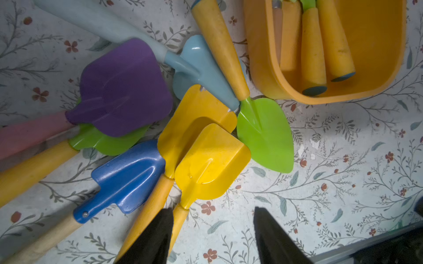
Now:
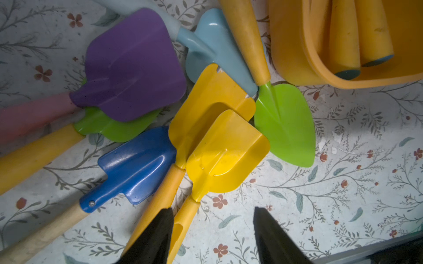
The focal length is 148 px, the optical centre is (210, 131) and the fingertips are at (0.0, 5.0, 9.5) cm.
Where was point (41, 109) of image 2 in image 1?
[38, 128]
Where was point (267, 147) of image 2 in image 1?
[248, 156]
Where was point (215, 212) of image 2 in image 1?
[203, 218]
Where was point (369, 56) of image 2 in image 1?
[335, 73]
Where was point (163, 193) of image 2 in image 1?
[153, 201]
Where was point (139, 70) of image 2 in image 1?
[130, 90]
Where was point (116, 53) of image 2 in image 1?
[109, 76]
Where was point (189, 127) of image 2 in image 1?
[177, 140]
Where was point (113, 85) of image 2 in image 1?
[106, 103]
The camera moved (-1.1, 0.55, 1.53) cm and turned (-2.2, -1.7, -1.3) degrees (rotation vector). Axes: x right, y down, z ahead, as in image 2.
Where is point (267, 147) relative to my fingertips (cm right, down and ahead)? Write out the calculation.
Same point in image 1: (248, 156)
Lens distortion: small
Corrected for the turn = (248, 156) rotated by (2.2, 1.7, 1.3) degrees = (252, 151)
Parallax in x = 252 − 267 = -15 px
Pixels from centre = 252 − 210 = 42 px
Depth = (focal length × move right − pixels from centre × move ahead) / parallax = (148 × (-1.1) − 42 × 1.53) / (-15) = (-162.8 − 64.26) / (-15) = -227.06 / (-15) = 15.1 cm
Right of the camera = (x − centre x) × depth / focal length = (267 − 210) × 15.1 / 148 = 5.8 cm
Down from the camera = (y − centre y) × depth / focal length = (147 − 131) × 15.1 / 148 = 1.6 cm
From the fingertips = (right, down, depth) − fingertips = (5.8, 1.6, 15.1) − (0.0, 5.0, 9.5) = (5.8, -3.4, 5.6) cm
Between the fingers? no
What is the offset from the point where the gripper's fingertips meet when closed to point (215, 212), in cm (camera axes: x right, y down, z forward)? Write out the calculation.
Same point in image 1: (203, 218)
Lens distortion: small
Corrected for the turn = (203, 218) rotated by (2.2, 1.7, 1.3) degrees = (206, 210)
Parallax in x = 206 − 215 = -9 px, too small to triangulate
Depth by eye ≈ 18.0 cm
Right of the camera ≈ 0.5 cm
Down from the camera ≈ 9.2 cm
From the fingertips = (right, down, depth) − fingertips = (0.5, 9.2, 18.0) − (0.0, 5.0, 9.5) = (0.5, 4.2, 8.5) cm
Between the fingers? no
